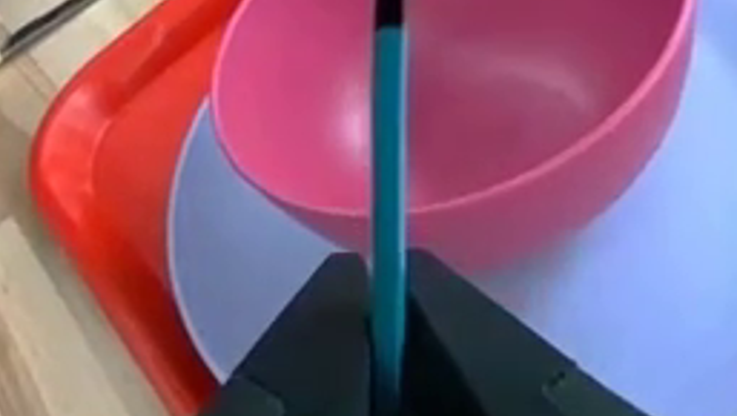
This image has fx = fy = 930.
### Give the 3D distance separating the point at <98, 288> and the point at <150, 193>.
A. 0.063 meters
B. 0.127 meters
A

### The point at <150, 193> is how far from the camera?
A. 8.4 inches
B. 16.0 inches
B

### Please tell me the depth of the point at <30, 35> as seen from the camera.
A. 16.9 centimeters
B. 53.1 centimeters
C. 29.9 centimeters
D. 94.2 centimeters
B

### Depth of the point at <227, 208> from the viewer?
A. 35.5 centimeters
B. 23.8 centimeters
A

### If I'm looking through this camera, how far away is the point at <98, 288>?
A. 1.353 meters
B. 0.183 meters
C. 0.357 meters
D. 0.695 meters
C

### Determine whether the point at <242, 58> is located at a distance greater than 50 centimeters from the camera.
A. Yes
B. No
B

